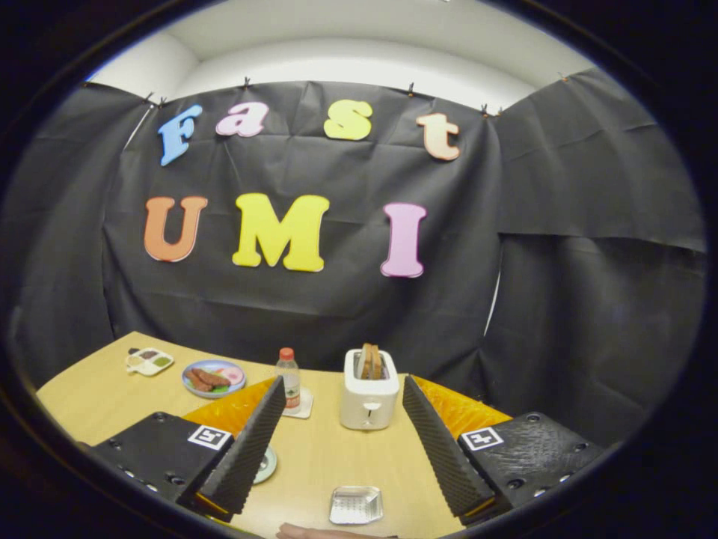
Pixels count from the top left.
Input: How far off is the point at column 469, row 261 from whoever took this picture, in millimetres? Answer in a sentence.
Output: From the lens, the point at column 469, row 261 is about 887 mm away.
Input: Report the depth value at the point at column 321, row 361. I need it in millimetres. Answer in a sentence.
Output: The point at column 321, row 361 is at a depth of 862 mm.
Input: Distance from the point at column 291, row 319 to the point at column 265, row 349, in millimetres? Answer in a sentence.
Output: The distance of the point at column 265, row 349 from the point at column 291, row 319 is about 182 mm.
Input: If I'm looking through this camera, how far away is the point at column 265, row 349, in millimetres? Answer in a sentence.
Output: The camera sees the point at column 265, row 349 at a depth of 835 mm.
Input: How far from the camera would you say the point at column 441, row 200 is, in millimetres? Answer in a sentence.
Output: The camera is separated from the point at column 441, row 200 by 874 mm.
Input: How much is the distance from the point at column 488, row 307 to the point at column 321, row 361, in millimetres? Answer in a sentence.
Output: As the crow flies, the point at column 488, row 307 to the point at column 321, row 361 is 722 mm.
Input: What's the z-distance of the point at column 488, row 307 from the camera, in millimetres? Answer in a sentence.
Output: The point at column 488, row 307 appears at a camera distance of 891 mm.
